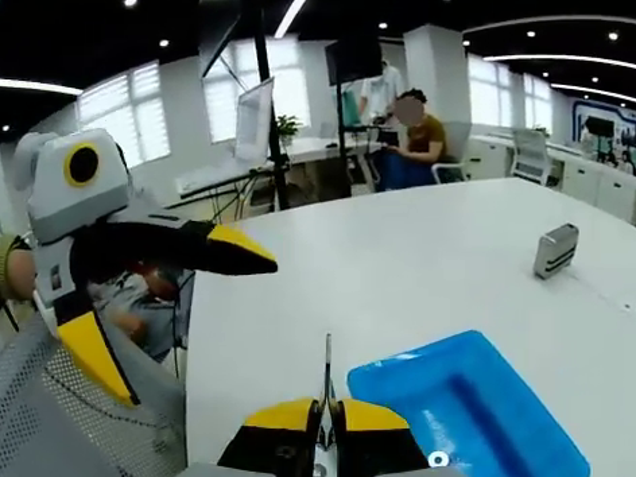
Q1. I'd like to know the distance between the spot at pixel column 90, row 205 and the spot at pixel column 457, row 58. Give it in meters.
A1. Roughly 4.206 meters.

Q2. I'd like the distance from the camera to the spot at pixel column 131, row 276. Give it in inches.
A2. Roughly 31.7 inches.

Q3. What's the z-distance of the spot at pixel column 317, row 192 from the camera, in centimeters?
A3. Roughly 273.4 centimeters.

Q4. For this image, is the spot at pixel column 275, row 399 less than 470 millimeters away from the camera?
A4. Yes.

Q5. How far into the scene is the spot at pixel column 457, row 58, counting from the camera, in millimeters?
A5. Roughly 2937 millimeters.

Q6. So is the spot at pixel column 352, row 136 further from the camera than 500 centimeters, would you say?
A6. No.

